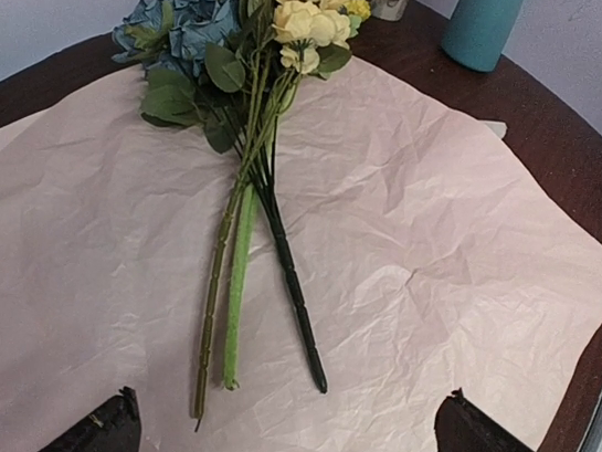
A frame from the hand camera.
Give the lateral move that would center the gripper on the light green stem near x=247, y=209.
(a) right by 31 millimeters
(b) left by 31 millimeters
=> (b) left by 31 millimeters
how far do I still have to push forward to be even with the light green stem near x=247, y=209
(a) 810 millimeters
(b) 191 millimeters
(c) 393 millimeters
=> (b) 191 millimeters
